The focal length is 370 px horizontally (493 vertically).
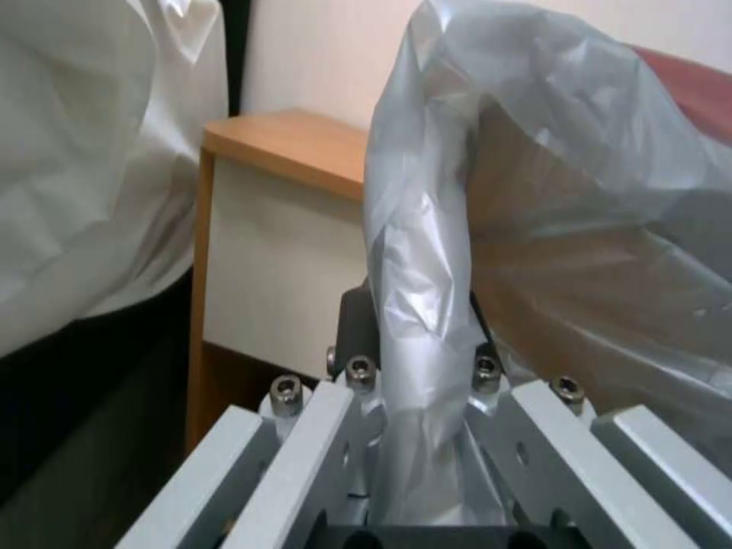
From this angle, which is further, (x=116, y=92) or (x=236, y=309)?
(x=236, y=309)

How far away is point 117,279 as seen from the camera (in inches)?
13.02

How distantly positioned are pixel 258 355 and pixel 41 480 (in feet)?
0.706

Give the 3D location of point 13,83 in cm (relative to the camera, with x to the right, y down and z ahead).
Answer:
(-15.4, -6.1, 16.0)

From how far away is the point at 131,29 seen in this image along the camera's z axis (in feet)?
0.524

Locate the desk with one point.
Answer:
(297, 148)

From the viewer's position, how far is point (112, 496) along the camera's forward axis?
1.548 feet

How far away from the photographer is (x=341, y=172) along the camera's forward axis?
313 mm

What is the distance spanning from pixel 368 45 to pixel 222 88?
0.230m

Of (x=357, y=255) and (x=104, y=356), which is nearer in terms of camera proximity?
(x=357, y=255)

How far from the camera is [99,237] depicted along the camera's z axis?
0.298 metres

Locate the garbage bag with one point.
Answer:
(420, 305)

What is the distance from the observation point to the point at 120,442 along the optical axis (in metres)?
0.462

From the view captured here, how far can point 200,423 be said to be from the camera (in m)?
0.411

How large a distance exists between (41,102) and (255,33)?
1.576 ft

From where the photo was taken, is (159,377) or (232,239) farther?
(159,377)

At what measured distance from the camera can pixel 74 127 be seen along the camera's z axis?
18.5 centimetres

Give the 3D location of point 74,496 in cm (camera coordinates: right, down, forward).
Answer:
(-32.4, 18.8, 40.4)

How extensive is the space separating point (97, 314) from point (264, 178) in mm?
167
